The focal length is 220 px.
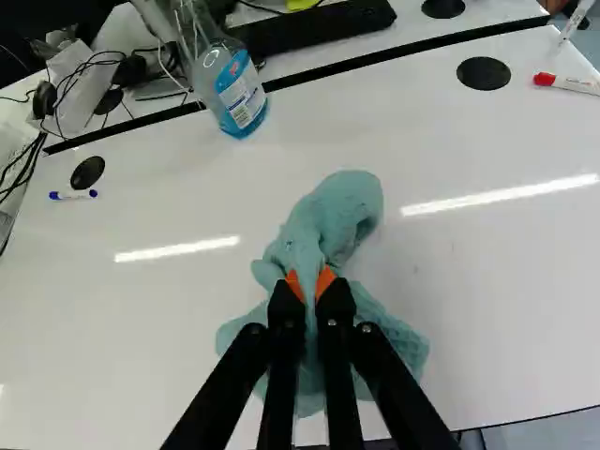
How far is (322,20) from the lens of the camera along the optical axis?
0.490m

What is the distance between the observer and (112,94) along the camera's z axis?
561 millimetres

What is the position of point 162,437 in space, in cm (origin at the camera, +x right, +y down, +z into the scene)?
(-18.7, 26.2, 27.7)

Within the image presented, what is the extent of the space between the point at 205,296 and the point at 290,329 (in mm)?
264

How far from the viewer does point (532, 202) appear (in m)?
0.306

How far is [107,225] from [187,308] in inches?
10.14

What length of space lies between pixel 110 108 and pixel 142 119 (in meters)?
0.118

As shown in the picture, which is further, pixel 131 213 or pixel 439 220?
pixel 131 213

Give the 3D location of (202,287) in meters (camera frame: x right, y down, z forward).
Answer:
(-0.165, 0.084, 0.346)

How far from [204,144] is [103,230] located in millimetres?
254

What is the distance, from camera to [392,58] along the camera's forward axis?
457mm

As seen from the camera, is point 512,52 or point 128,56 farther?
point 128,56

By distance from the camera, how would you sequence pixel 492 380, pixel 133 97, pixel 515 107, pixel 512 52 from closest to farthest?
pixel 492 380
pixel 515 107
pixel 512 52
pixel 133 97

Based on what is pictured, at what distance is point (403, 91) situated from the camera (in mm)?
416

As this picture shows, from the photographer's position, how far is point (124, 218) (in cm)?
42.3

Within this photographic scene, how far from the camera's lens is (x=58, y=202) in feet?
1.543

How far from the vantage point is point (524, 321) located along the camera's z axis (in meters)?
0.259

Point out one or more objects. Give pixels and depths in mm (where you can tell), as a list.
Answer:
- spray bottle [242,89]: 378 mm
- towel [328,220]
- blue-capped marker [74,196]: 462 mm
- black disc [483,74]: 396 mm
- red-capped marker [567,84]
